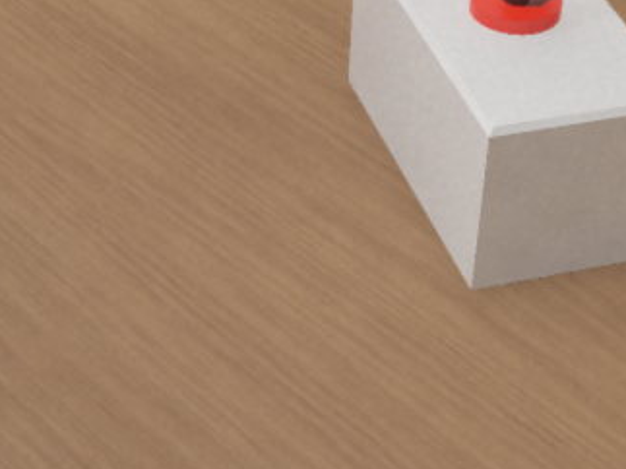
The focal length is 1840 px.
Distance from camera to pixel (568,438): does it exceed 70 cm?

No.

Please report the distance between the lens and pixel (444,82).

Approximately 54.4 cm.

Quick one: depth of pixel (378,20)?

Approximately 59.5 cm.

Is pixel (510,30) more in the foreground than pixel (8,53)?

Yes.

